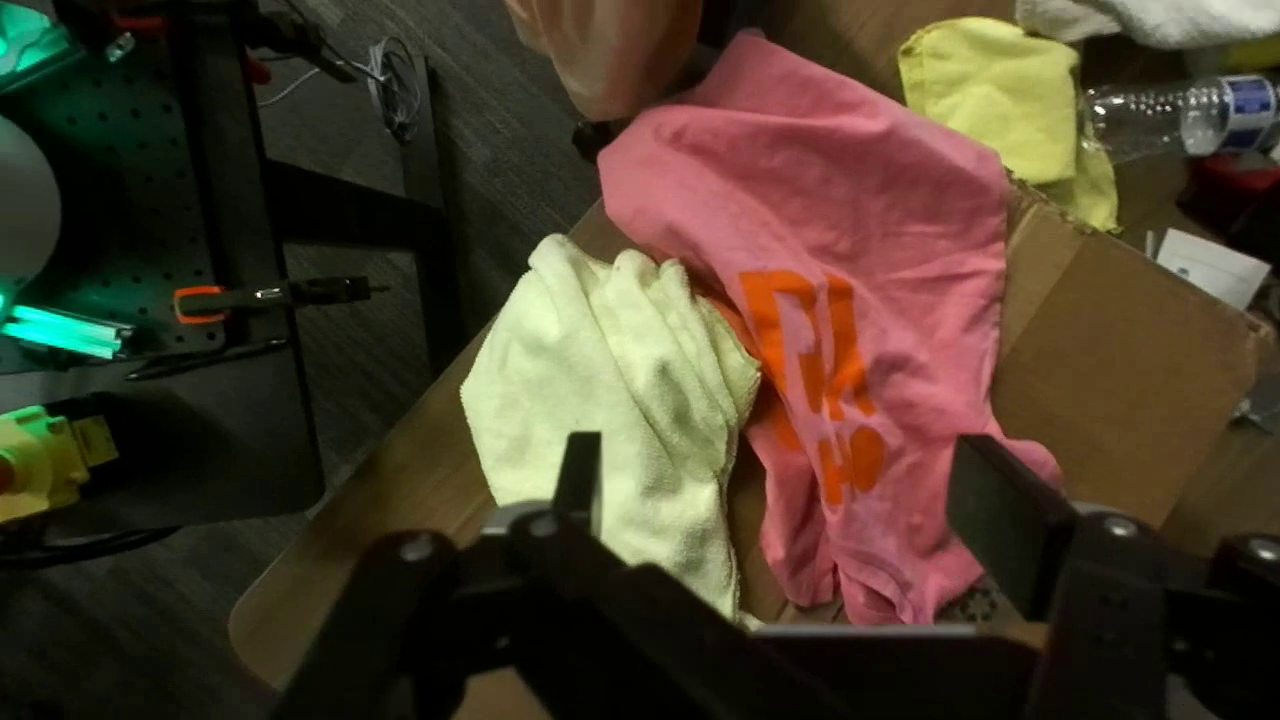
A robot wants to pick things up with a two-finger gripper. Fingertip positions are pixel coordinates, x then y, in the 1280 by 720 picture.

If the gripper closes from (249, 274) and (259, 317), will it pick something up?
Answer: Yes

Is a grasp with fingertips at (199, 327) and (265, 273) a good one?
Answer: No

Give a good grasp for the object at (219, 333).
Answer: [[233, 270], [240, 336]]

